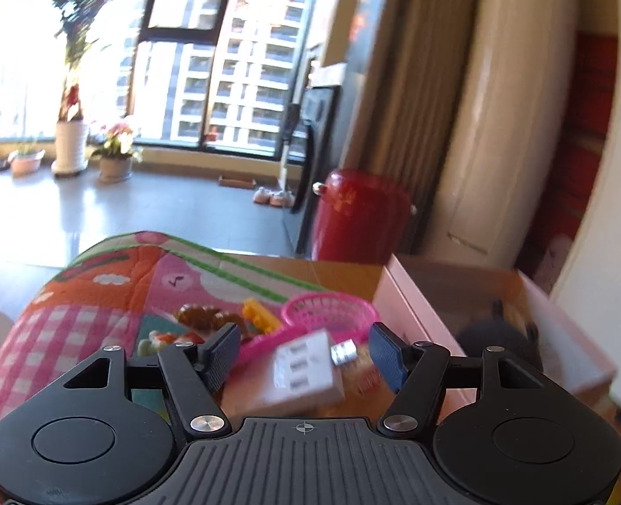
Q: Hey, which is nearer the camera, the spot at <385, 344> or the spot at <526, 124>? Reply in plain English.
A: Out of the spot at <385, 344> and the spot at <526, 124>, closest to the camera is the spot at <385, 344>.
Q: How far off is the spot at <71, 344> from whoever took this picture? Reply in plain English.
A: The estimated depth of the spot at <71, 344> from the camera is 7.5in.
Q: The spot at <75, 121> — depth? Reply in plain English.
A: The depth of the spot at <75, 121> is 71.1in.
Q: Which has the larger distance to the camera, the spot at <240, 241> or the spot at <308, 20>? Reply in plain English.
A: For the spot at <240, 241> versus the spot at <308, 20>, the deeper object is the spot at <308, 20>.
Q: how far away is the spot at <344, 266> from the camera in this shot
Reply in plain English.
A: From the viewpoint of this photo, the spot at <344, 266> is 16.5in away.
